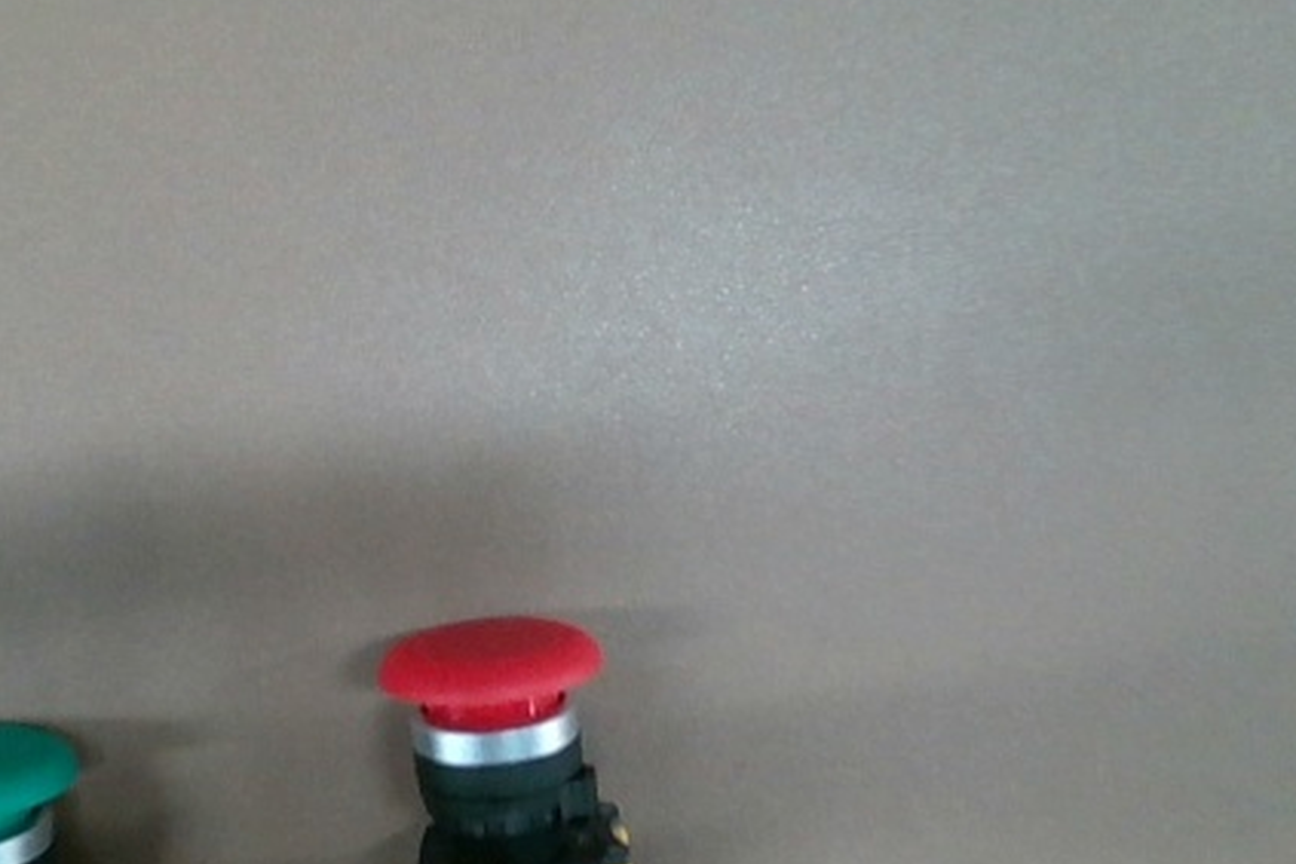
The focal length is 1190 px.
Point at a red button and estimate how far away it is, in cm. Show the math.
Position in the image: (494, 672)
Edge pixels: (378, 674), (595, 674)
Span in pixels = 595 - 378 = 217 px
Physical span ≈ 3.7 cm
Depth = focal length · physical span / span in pixels = 1190 · 3.7 / 217 = 20.3 cm
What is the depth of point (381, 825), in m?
0.230
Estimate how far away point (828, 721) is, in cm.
22.7
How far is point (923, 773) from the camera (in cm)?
22.9
